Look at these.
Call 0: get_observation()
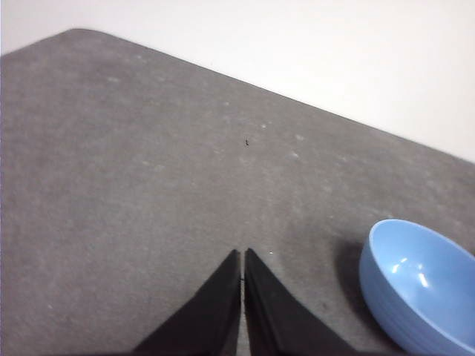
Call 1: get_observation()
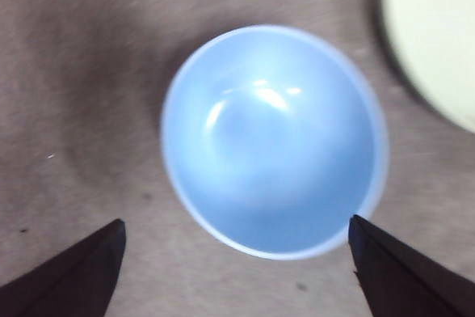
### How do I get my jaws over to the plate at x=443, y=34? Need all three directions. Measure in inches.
right 7.1, up 1.7, forward 9.2

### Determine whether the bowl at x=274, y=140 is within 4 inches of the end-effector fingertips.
no

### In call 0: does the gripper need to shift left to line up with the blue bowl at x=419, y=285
no

